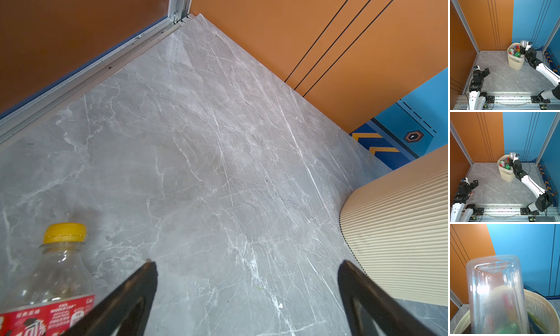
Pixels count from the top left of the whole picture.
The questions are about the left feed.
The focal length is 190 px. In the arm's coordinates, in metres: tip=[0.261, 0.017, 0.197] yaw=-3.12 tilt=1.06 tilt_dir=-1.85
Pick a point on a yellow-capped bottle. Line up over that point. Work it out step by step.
Yellow-capped bottle: pixel (55, 276)
Spot straight below the gripper: (176, 278)
Offset right in the picture ≈ -0.110 m
Offset up in the picture ≈ 0.001 m
Picture right, in the arm's axes = (cos(yaw), sin(yaw)) = (cos(-3.12), sin(-3.12)) = (-1.000, -0.022)
Picture up, in the arm's axes = (-sin(yaw), cos(yaw)) = (0.022, -1.000)
Move = offset right * picture right + offset up * picture up = -0.110 * (-1.000, -0.022) + 0.001 * (0.022, -1.000) = (0.110, 0.001) m
New position = tip + move = (0.261, 0.017) + (0.110, 0.001) = (0.371, 0.018) m
Length of the move = sqrt(0.110^2 + 0.001^2) = 0.110 m
Lined up already (within 0.02 m)? 0.110 >= 0.02, so no
